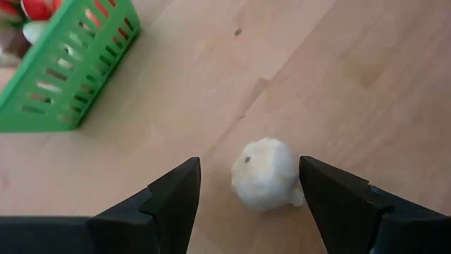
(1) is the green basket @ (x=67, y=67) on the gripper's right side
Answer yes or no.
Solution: no
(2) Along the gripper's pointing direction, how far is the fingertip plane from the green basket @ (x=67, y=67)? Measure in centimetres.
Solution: 2.9
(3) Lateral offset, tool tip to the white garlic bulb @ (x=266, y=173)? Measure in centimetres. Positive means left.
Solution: -0.7
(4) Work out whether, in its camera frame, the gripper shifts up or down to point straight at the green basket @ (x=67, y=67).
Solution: up
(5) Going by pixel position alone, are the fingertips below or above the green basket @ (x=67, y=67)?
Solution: below
